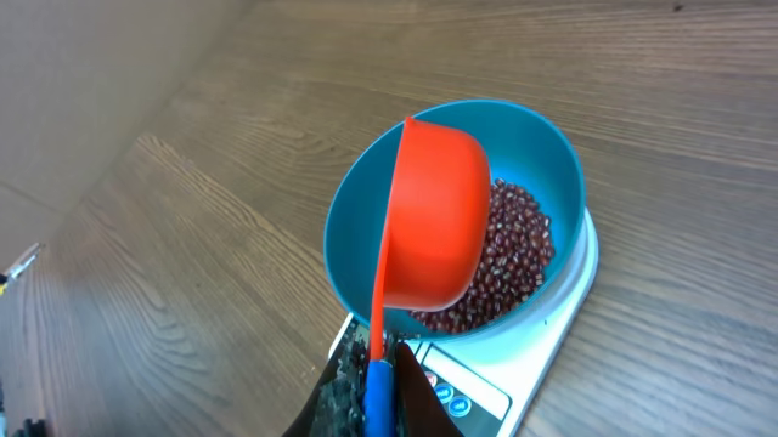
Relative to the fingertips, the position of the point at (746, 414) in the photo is lower.
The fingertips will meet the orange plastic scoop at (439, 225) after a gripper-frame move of 1.6 centimeters right, 2.1 centimeters up and 3.1 centimeters forward.
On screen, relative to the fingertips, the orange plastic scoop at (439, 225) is higher.
